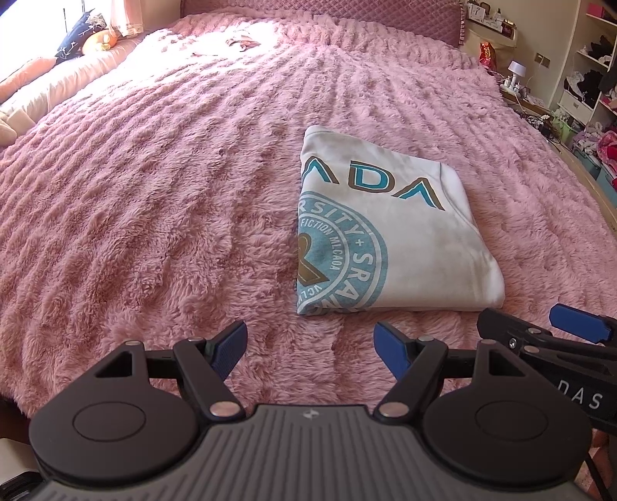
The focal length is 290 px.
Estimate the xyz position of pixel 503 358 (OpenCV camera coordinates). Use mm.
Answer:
(64, 33, 75)

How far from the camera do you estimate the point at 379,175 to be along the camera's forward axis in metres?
0.399

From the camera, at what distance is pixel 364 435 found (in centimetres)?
5.2

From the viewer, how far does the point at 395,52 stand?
4.059 ft

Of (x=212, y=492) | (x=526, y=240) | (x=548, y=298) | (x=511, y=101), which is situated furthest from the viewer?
(x=511, y=101)

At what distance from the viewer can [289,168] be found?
430 millimetres

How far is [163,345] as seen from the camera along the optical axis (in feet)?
0.789

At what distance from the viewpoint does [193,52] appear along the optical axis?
104.8 centimetres

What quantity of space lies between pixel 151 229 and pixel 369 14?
6.482ft

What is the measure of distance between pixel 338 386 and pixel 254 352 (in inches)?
3.17

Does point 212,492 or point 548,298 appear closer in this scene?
point 212,492

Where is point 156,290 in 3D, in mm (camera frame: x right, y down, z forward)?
(-163, 35, 275)

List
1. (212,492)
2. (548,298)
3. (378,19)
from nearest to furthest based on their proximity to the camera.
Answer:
(212,492) < (548,298) < (378,19)

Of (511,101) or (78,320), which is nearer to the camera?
(78,320)

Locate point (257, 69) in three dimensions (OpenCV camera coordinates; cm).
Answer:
(-17.7, -64.3, 82.2)

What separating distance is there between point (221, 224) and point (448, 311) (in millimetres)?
282

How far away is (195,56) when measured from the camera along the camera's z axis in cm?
98.5

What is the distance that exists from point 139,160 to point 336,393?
46.8cm

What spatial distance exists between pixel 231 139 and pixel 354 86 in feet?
1.634

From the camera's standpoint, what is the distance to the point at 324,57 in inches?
40.57

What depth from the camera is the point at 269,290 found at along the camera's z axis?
0.286 metres

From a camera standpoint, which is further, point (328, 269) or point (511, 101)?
point (511, 101)

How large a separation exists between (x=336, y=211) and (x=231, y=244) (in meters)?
0.126
